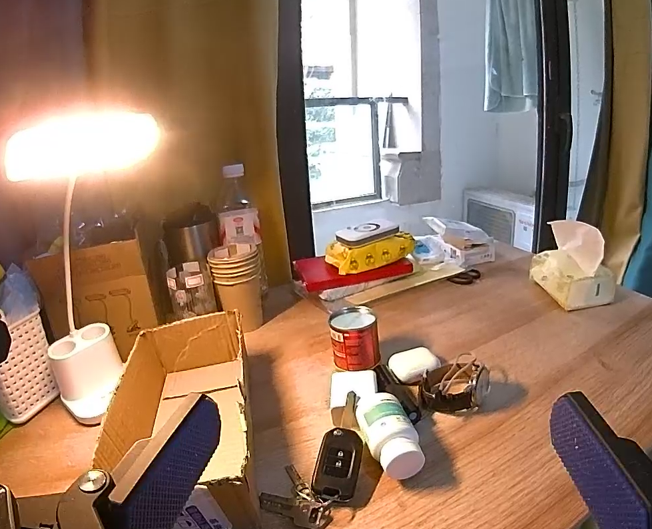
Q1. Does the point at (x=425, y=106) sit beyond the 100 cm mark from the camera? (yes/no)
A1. yes

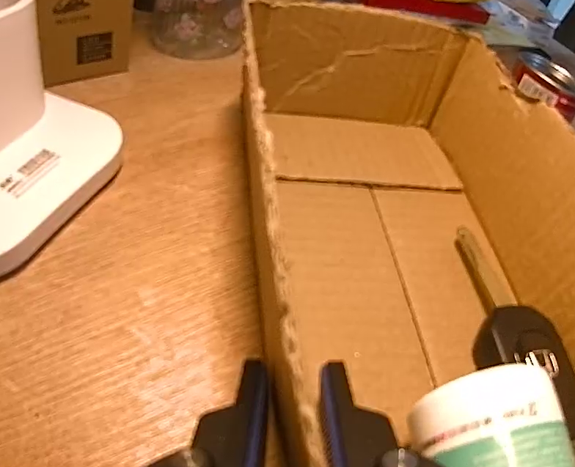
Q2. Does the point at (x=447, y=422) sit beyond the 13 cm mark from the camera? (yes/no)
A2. no

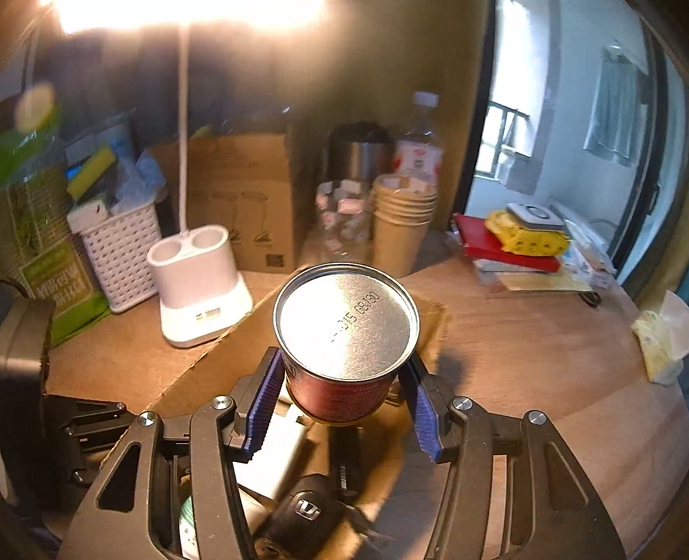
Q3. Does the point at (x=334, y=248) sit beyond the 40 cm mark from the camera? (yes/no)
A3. no

